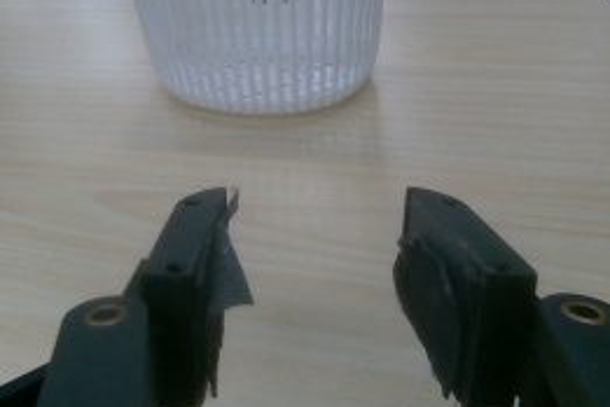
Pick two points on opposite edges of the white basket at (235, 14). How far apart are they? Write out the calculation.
Real size ≈ 14.1 cm
Endpoints: (139, 14), (379, 14)
Size in the image = 379 - 139 = 240 px
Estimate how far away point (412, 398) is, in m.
0.171
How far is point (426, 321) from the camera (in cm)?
8.9
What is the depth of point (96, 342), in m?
0.063
